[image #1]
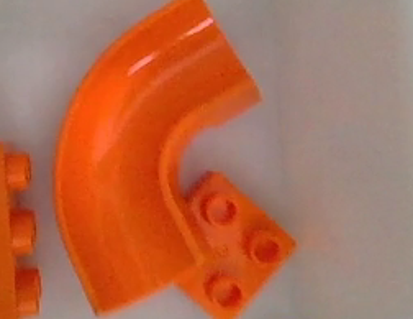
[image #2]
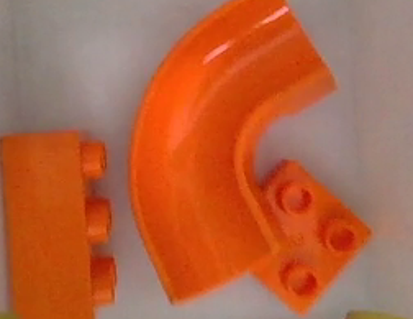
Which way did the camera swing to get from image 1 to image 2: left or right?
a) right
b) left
b
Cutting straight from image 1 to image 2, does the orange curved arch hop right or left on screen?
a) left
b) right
b
